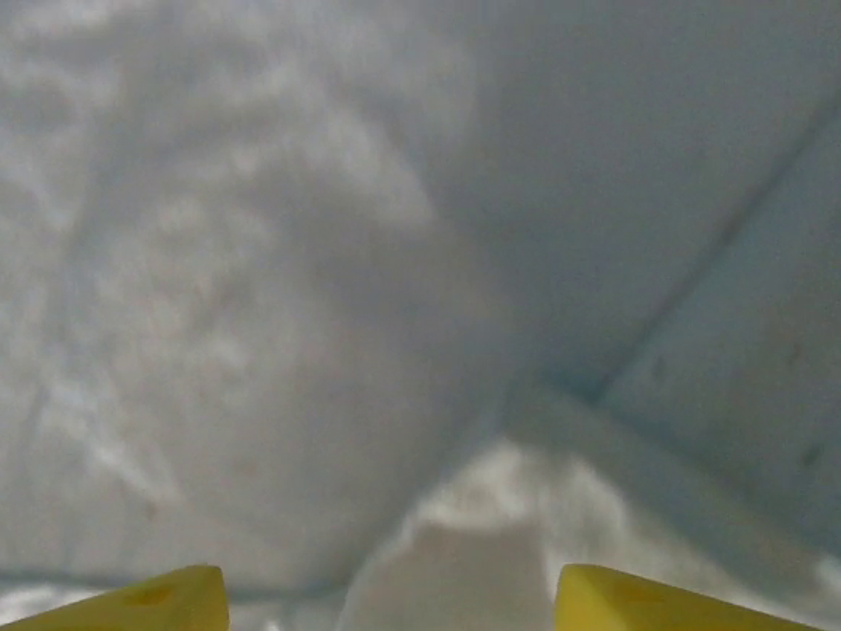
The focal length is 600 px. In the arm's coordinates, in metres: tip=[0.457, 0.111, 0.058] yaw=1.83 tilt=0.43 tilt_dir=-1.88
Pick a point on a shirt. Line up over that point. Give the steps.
Shirt: at (501, 521)
Going straight down, the gripper lands at: (461, 485)
Gap right in the image ≈ 0.008 m
Gap up in the image ≈ -0.007 m
Image right, in the arm's axes = (cos(yaw), sin(yaw)) = (cos(1.83), sin(1.83)) = (-0.256, 0.967)
Image up, in the arm's axes = (-sin(yaw), cos(yaw)) = (-0.967, -0.256)
Move = gap right × image right + gap up × image up = 0.008 × (-0.256, 0.967) + (-0.007) × (-0.967, -0.256) = (0.005, 0.010) m
Goal = tip + move = (0.457, 0.111) + (0.005, 0.010) = (0.462, 0.121) m
Length of the move = √(0.005² + 0.010²) = 0.011 m
Lined up to begin with (within 0.02 m)? 0.011 < 0.02, so yes
